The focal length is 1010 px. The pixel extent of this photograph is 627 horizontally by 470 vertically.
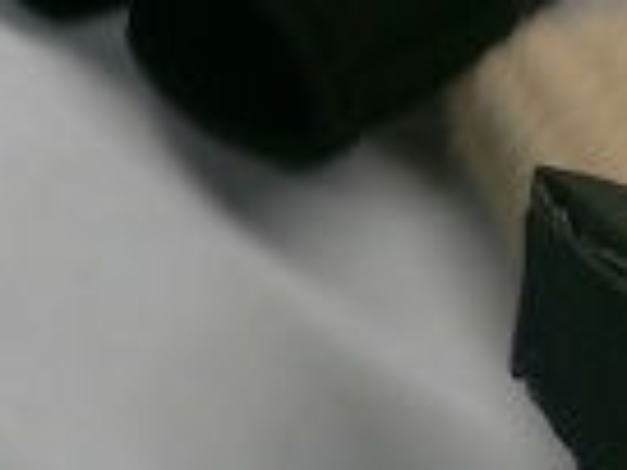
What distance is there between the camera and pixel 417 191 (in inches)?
6.12

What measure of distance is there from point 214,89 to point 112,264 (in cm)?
3.0

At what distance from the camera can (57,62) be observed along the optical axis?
0.160 meters

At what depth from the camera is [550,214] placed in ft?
0.316

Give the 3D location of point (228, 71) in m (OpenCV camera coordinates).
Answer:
(-0.013, -0.025, 0.149)

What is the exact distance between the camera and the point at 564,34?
0.141 meters

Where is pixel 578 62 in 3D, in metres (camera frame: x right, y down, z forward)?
(0.034, -0.023, 0.139)

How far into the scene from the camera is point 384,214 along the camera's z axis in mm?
153

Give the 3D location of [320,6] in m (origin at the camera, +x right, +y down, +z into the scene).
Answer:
(0.001, -0.029, 0.127)

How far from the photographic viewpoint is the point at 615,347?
0.087 metres

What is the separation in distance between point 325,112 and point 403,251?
30 mm

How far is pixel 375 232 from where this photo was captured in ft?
0.498

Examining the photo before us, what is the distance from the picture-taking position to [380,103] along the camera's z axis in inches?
5.29

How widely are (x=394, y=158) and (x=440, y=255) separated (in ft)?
0.056

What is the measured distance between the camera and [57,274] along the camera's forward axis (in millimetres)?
144
